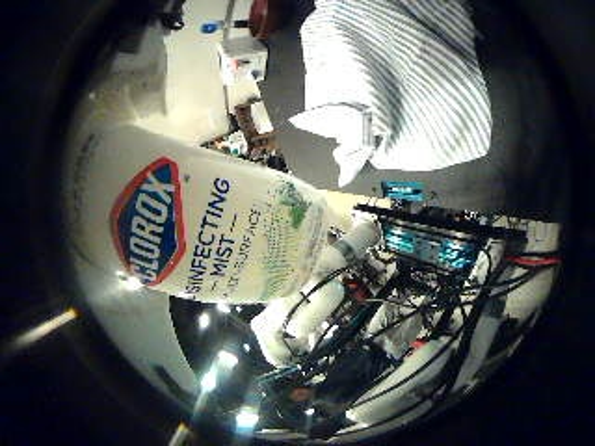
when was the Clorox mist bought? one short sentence I can't tell from the photo when it was bought.
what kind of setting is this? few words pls Cluttered indoor workspace with cables
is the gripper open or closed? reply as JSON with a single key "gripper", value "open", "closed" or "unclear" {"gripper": "unclear"}
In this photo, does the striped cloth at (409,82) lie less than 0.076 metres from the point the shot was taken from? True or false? false
